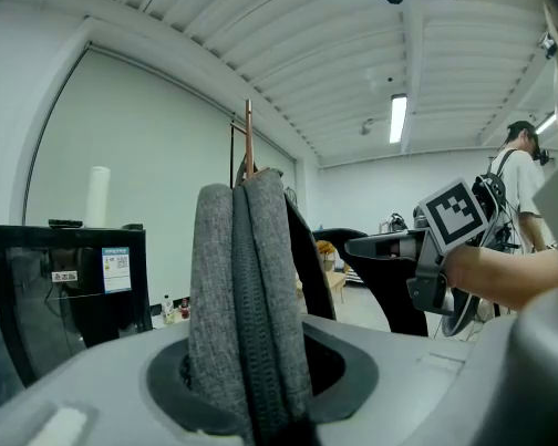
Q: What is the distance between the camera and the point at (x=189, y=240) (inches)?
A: 52 inches.
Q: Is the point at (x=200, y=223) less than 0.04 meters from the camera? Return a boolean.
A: False
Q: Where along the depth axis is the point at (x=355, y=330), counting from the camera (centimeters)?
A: 7 centimeters.
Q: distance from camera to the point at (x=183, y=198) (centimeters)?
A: 125 centimeters.
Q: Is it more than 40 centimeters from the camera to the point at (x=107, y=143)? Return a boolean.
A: True
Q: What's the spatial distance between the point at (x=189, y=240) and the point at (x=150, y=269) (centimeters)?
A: 42 centimeters.
